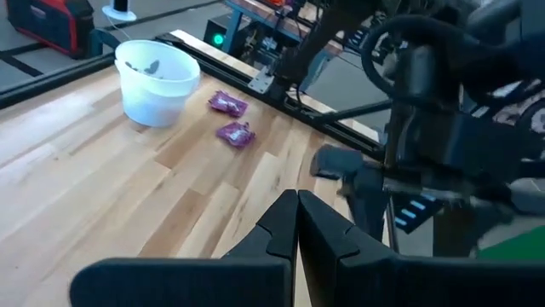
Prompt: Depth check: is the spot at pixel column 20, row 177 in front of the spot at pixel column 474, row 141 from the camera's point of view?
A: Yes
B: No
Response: B

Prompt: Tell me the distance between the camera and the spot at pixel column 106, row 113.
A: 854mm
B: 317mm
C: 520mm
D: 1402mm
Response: C

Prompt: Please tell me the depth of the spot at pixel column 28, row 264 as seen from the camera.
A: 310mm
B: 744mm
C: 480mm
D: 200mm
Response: A

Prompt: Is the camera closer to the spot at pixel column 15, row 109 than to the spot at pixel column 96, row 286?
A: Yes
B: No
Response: B

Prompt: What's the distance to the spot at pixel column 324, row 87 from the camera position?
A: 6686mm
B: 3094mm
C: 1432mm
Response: B

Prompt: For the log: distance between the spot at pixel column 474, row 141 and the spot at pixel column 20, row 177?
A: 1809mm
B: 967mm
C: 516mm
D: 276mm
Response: C

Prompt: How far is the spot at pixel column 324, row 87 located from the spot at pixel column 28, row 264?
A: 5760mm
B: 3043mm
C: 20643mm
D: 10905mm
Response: B

